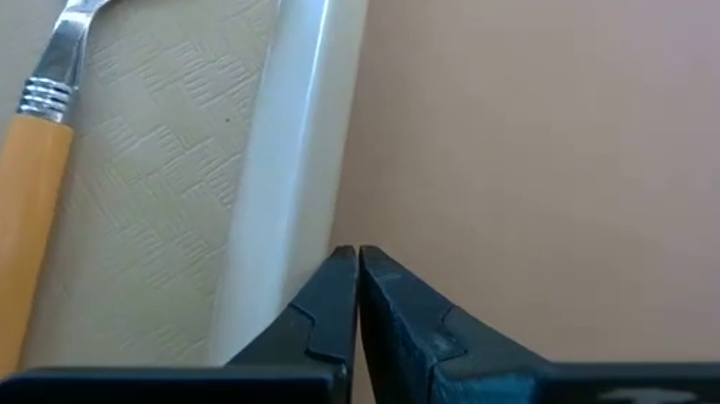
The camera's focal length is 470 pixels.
- the spoon @ 33,152 camera depth: 10.9cm
- the spoon @ 33,152 / the point at 498,136 distance: 12.9cm
- the point at 365,174 distance from the point at 677,218: 10.3cm
- distance camera to the point at 498,136: 14.7cm
